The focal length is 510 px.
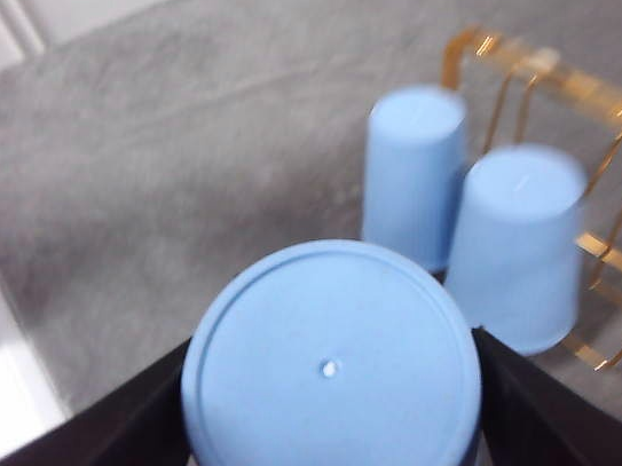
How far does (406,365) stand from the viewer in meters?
0.10

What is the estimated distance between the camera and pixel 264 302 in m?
0.11

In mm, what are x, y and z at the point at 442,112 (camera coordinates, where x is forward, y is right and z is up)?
(306, 79, 72)

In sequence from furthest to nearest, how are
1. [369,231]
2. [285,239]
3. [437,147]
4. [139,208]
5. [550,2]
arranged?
[550,2], [139,208], [285,239], [369,231], [437,147]

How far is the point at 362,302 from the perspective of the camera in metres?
0.10

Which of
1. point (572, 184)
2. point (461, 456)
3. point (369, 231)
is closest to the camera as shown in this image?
point (461, 456)

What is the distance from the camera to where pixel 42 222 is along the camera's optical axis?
1.642 feet

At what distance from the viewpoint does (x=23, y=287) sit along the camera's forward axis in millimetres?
454

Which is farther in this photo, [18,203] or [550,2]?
[550,2]

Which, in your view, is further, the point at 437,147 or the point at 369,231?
the point at 369,231

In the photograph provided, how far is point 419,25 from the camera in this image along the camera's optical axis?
0.63m

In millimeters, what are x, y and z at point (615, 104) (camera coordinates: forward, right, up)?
(256, 155, 65)

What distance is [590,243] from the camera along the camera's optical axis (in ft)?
1.32

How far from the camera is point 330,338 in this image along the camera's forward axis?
102 millimetres

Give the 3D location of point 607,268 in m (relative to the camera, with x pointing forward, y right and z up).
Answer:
(0.387, 0.227, -0.027)

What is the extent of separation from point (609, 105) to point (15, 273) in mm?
470

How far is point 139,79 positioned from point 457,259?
0.48 m

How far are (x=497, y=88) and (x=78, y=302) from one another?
0.45 m

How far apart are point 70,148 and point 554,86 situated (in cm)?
48.6

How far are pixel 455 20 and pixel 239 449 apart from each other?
641mm

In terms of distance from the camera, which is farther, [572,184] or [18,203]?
[18,203]

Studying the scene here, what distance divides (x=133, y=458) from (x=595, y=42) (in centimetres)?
63.9

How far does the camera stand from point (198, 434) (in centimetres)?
9.5
